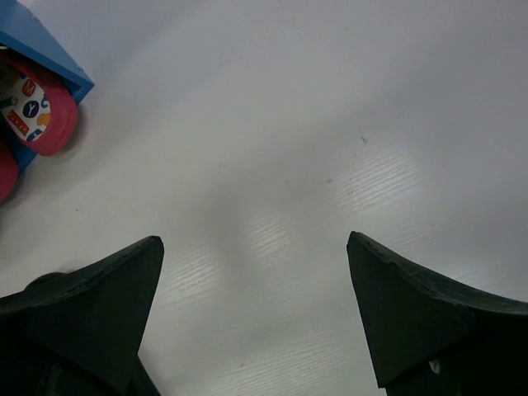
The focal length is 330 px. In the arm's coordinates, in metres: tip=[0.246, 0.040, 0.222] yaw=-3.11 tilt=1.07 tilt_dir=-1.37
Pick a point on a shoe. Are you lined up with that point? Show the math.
Shoe: at (37, 105)
Spot straight below the gripper: (318, 251)
Gap right in the picture ≈ -0.332 m
Gap up in the picture ≈ 0.184 m
Picture right, in the arm's axes = (cos(yaw), sin(yaw)) = (cos(-3.11), sin(-3.11)) = (-1.000, -0.032)
Picture up, in the arm's axes = (-sin(yaw), cos(yaw)) = (0.032, -1.000)
Move = gap right × picture right + gap up × picture up = -0.332 × (-1.000, -0.032) + 0.184 × (0.032, -1.000) = (0.338, -0.173) m
Goal = tip + move = (0.246, 0.040) + (0.338, -0.173) = (0.584, -0.133) m
Length of the move = √(0.338² + (-0.173)²) = 0.380 m
Lined up (within 0.02 m)? 0.380 ≥ 0.02, so no
